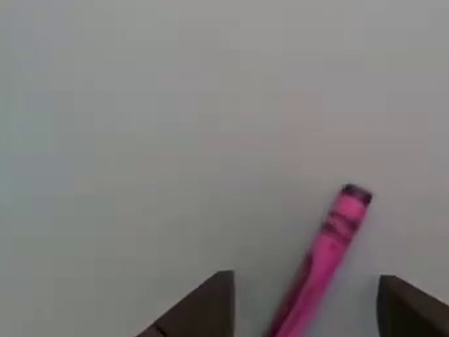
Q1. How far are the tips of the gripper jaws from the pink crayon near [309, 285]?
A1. 0.4 cm.

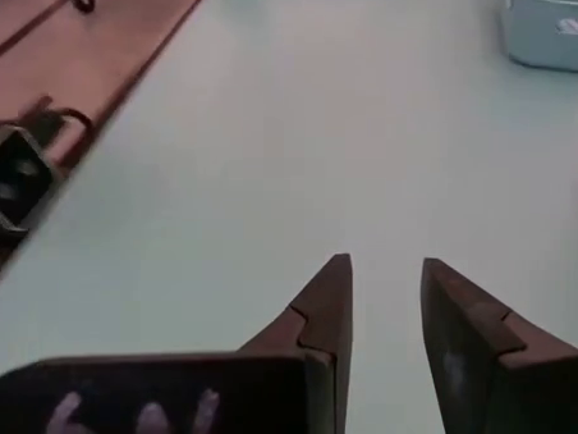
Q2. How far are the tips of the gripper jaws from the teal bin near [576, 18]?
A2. 31.8 cm.

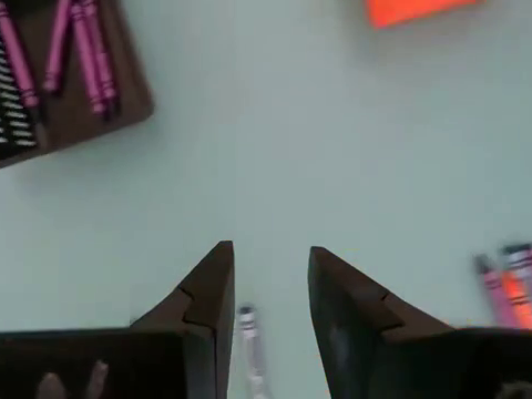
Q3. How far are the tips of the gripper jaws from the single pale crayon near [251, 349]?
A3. 16.2 cm.

